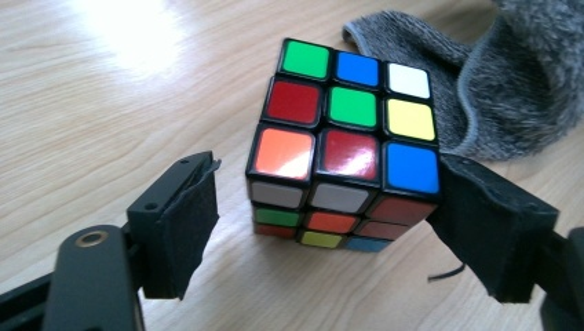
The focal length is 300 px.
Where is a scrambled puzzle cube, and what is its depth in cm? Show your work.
Pixel: (343, 175)
Edge pixels: (256, 131), (438, 174)
Span in the image = sqrt((438 - 256)^2 + (174 - 131)^2) = 187 px
True span ≈ 4.9 cm
Depth = focal length * true span / span in the image = 300 * 4.9 / 187 = 7.9 cm
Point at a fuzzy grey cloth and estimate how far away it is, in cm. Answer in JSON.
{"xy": [507, 80], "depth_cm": 16.9}
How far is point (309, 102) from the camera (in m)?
0.082
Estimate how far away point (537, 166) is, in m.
0.165
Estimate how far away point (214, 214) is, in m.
0.093
